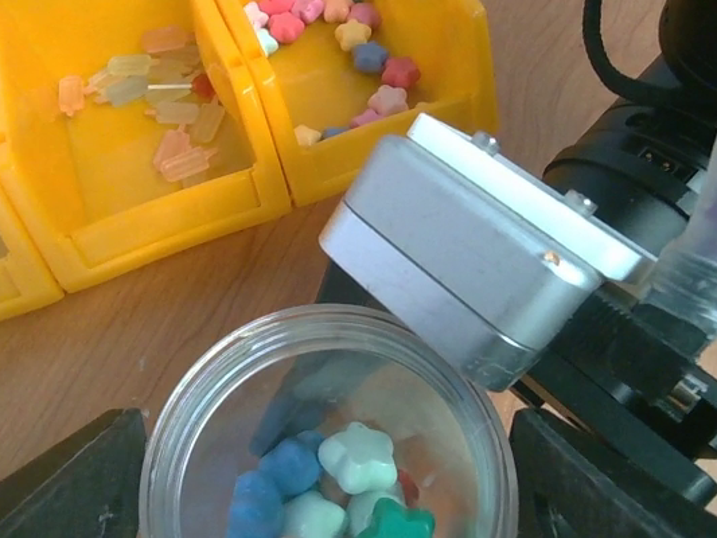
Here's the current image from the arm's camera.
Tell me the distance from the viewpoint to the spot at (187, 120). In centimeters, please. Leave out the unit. 31.9
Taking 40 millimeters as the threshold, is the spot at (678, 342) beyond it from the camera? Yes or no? yes
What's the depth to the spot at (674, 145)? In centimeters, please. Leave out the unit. 15.1
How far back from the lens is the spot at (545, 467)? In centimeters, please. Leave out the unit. 7.8
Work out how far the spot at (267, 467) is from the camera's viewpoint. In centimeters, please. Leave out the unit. 15.2
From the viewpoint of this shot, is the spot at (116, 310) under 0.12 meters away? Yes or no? no
